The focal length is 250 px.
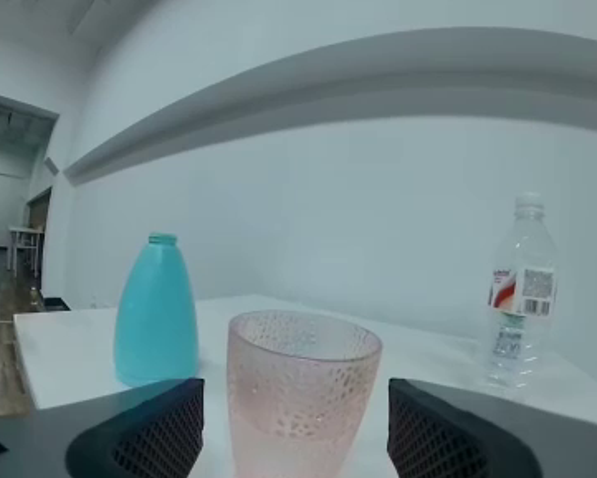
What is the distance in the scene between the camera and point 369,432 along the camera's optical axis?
0.17 m

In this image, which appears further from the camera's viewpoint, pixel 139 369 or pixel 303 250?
pixel 303 250

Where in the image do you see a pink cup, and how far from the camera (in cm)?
[300,401], 8.5 cm

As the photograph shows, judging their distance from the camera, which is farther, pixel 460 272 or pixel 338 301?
pixel 338 301

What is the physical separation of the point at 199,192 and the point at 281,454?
1097 mm

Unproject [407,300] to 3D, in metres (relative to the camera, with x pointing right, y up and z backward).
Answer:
(0.282, -0.154, -0.599)

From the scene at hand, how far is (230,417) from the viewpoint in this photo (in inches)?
4.25

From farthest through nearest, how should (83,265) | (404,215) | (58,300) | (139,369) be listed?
(58,300), (83,265), (404,215), (139,369)

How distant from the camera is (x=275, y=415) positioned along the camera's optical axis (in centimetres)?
8.8

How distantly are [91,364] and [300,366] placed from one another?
0.25 meters

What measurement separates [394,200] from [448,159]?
7.19 inches

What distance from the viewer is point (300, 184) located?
80.2 centimetres

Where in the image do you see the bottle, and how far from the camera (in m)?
[157,311], 0.190 m

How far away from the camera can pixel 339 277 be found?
700mm

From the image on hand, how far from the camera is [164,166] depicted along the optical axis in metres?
1.23

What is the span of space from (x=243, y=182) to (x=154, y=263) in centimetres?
76.7

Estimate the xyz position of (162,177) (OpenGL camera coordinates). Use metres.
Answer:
(-0.721, 0.337, -1.220)

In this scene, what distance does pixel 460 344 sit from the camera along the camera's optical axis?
1.430 feet

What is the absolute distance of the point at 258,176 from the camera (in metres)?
0.89
